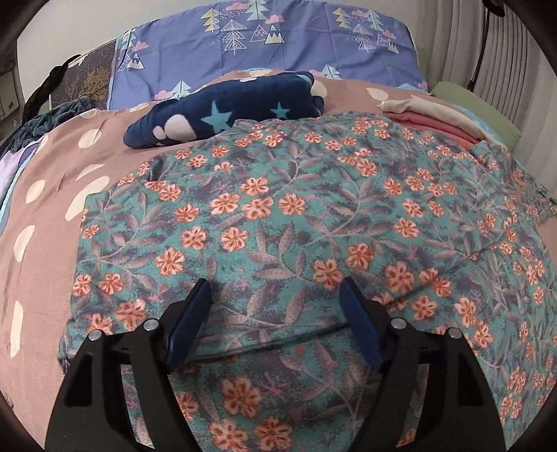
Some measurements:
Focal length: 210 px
- estimated 3D distance, pixel x=216, y=126 to the floral garment at x=296, y=209: 23.5 centimetres
- pixel x=420, y=226 to pixel x=127, y=291 straight line: 20.5 centimetres
- pixel x=389, y=341 observed depth: 6.5 centimetres
- depth order the floral garment at x=296, y=209 vs pixel x=127, y=291 - farther: the floral garment at x=296, y=209
- depth order pixel x=420, y=226 vs pixel x=164, y=81 - farther: pixel x=164, y=81
- depth at pixel x=216, y=126: 29.7 centimetres
- distant one of pixel x=141, y=119, pixel x=310, y=162: pixel x=141, y=119
